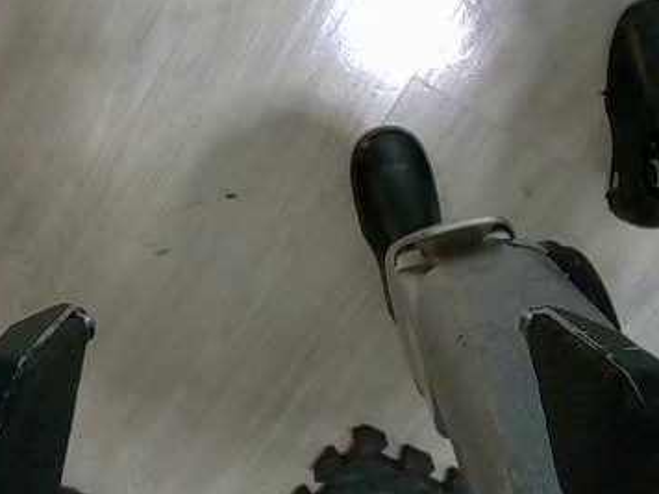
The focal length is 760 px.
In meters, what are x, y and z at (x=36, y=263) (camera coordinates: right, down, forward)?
(-0.267, 0.015, 0.663)

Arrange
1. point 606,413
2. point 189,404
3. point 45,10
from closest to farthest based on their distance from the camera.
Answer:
point 606,413 → point 45,10 → point 189,404

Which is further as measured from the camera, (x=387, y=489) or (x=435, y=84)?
(x=387, y=489)

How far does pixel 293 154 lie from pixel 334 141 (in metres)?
0.036

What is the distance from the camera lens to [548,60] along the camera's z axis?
2.031 feet

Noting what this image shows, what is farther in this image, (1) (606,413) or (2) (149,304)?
(2) (149,304)

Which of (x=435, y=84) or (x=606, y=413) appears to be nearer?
(x=606, y=413)

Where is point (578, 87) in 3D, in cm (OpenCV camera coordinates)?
(20.2, -13.1, 63.0)

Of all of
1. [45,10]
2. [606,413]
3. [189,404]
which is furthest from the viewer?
[189,404]

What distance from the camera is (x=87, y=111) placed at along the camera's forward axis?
615 mm

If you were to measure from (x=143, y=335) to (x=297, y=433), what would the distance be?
0.572 feet

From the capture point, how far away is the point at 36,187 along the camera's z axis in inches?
25.11

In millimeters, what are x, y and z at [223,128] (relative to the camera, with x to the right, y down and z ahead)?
(-90, -100, 625)

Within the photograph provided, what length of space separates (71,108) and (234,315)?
23.3 centimetres

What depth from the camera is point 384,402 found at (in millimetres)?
726

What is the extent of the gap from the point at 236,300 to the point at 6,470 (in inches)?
23.90

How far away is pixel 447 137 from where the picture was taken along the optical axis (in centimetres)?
63.9

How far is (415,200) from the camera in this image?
63.7 cm

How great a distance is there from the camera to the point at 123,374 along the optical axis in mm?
699

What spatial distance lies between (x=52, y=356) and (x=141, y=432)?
663 millimetres

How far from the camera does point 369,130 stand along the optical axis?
0.637 meters

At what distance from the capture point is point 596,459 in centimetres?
9.4

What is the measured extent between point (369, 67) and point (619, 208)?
0.243 m
